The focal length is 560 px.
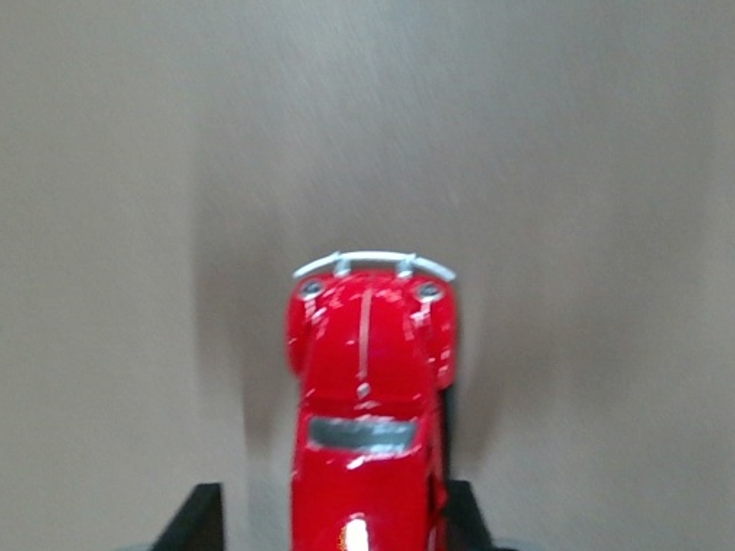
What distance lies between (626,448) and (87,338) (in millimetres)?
161

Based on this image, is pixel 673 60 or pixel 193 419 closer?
pixel 673 60

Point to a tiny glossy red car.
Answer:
[366,448]

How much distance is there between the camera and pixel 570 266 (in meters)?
0.152

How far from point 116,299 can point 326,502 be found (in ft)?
0.292

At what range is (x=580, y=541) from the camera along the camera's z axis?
15.9 cm

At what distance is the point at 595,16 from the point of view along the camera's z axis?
14.6 centimetres

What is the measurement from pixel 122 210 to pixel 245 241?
0.038 m

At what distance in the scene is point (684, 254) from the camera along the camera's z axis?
0.149 meters

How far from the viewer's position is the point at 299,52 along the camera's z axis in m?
0.155

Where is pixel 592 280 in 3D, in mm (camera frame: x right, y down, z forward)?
(61, 1, 152)

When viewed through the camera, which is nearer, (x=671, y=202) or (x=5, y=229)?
(x=671, y=202)

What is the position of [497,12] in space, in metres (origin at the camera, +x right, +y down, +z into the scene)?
(0.034, -0.069, 0.148)

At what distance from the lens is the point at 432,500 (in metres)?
0.133

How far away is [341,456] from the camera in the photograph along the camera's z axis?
5.00 inches

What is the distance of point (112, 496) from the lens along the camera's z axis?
0.174 meters

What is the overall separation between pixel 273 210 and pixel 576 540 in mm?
129
